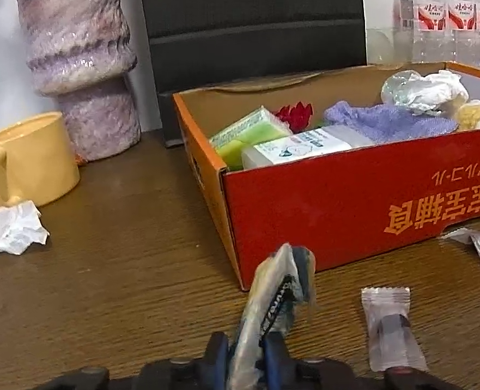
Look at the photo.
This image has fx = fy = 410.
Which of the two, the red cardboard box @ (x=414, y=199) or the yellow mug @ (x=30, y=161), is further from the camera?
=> the yellow mug
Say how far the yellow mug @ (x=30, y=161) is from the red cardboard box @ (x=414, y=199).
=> 33.3 centimetres
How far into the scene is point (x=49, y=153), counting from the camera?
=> 37.0 centimetres
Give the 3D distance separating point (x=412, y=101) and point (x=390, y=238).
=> 14.0 centimetres
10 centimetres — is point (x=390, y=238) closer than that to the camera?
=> nope
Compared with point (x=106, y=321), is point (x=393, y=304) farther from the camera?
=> nope
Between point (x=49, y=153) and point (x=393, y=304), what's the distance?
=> 33.6 centimetres
